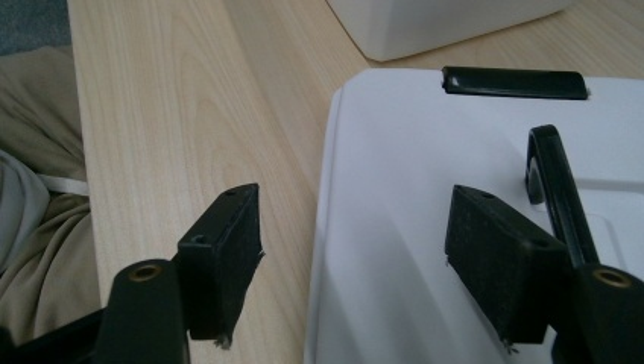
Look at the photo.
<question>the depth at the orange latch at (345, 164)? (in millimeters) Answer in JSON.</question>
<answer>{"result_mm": null}</answer>
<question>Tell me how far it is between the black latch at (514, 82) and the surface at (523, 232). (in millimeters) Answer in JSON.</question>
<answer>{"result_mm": 120}</answer>
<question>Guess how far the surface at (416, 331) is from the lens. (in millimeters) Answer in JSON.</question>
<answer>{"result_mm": 114}</answer>
